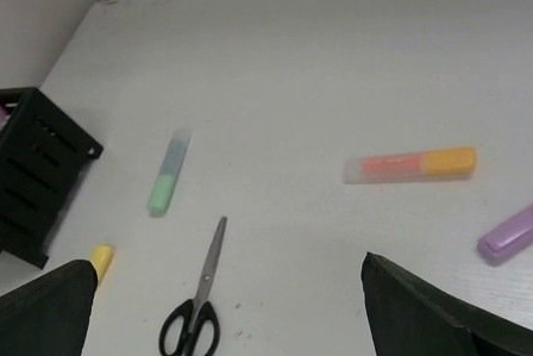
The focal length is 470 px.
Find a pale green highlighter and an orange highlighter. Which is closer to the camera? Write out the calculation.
Pale green highlighter: at (158, 204), depth ≈ 54.1 cm
Orange highlighter: at (457, 162), depth ≈ 41.1 cm
Depths: 41.1 < 54.1
Closer: orange highlighter
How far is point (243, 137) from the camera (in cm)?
55.8
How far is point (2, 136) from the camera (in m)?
0.534
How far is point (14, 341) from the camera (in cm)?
9.8
